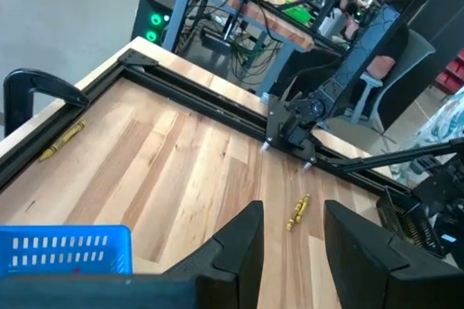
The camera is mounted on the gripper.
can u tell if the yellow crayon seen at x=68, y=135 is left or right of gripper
Left.
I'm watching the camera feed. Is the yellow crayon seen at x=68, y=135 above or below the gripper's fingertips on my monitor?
Above.
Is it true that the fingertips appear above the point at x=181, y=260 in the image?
Yes.
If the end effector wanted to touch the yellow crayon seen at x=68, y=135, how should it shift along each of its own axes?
Left by 0.290 m, down by 0.043 m and forward by 0.292 m.
